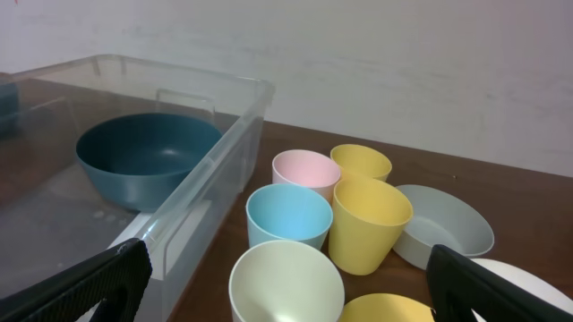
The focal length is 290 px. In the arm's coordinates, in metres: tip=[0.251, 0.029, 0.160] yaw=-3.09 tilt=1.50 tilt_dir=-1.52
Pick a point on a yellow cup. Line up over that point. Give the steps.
Yellow cup: at (371, 205)
Going straight down, the gripper lands: below the picture
Error right in the picture: about 0.104 m
Error up in the picture: about 0.193 m
Picture right, in the arm's axes = (cos(yaw), sin(yaw)) = (cos(-3.09), sin(-3.09)) = (-0.999, -0.052)
Picture up, in the arm's axes = (-sin(yaw), cos(yaw)) = (0.052, -0.999)
Move = error right * picture right + error up * picture up = 0.104 * (-0.999, -0.052) + 0.193 * (0.052, -0.999) = (-0.094, -0.198) m
Target = tip + move = (0.251, 0.029) + (-0.094, -0.198) = (0.157, -0.169) m
Distance to move = sqrt((-0.094)^2 + (-0.198)^2) = 0.219 m
Already lined up (within 0.02 m)? 0.219 >= 0.02, so no
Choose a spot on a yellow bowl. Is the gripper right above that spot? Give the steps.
Yellow bowl: at (377, 308)
Going straight down, the gripper lands: below the picture
Error right in the picture: about 0.084 m
Error up in the picture: about 0.080 m
Picture right, in the arm's axes = (cos(yaw), sin(yaw)) = (cos(-3.09), sin(-3.09)) = (-0.999, -0.052)
Picture up, in the arm's axes = (-sin(yaw), cos(yaw)) = (0.052, -0.999)
Move = error right * picture right + error up * picture up = 0.084 * (-0.999, -0.052) + 0.080 * (0.052, -0.999) = (-0.080, -0.084) m
Target = tip + move = (0.251, 0.029) + (-0.080, -0.084) = (0.171, -0.055) m
Distance to move = sqrt((-0.080)^2 + (-0.084)^2) = 0.116 m
Lined up (within 0.02 m)? 0.116 >= 0.02, so no
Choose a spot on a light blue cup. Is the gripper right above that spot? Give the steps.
Light blue cup: at (289, 211)
Going straight down, the gripper lands: below the picture
Error right in the picture: about 0.013 m
Error up in the picture: about 0.169 m
Picture right, in the arm's axes = (cos(yaw), sin(yaw)) = (cos(-3.09), sin(-3.09)) = (-0.999, -0.052)
Picture up, in the arm's axes = (-sin(yaw), cos(yaw)) = (0.052, -0.999)
Move = error right * picture right + error up * picture up = 0.013 * (-0.999, -0.052) + 0.169 * (0.052, -0.999) = (-0.004, -0.170) m
Target = tip + move = (0.251, 0.029) + (-0.004, -0.170) = (0.247, -0.141) m
Distance to move = sqrt((-0.004)^2 + (-0.170)^2) = 0.170 m
Lined up (within 0.02 m)? 0.170 >= 0.02, so no
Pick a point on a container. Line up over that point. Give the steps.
Container: at (63, 224)
Going straight down, the gripper lands: below the picture
Error right in the picture: about -0.229 m
Error up in the picture: about 0.171 m
Picture right, in the arm's axes = (cos(yaw), sin(yaw)) = (cos(-3.09), sin(-3.09)) = (-0.999, -0.052)
Picture up, in the arm's axes = (-sin(yaw), cos(yaw)) = (0.052, -0.999)
Move = error right * picture right + error up * picture up = -0.229 * (-0.999, -0.052) + 0.171 * (0.052, -0.999) = (0.238, -0.159) m
Target = tip + move = (0.251, 0.029) + (0.238, -0.159) = (0.489, -0.130) m
Distance to move = sqrt(0.238^2 + (-0.159)^2) = 0.286 m
Already lined up (within 0.02 m)? 0.286 >= 0.02, so no
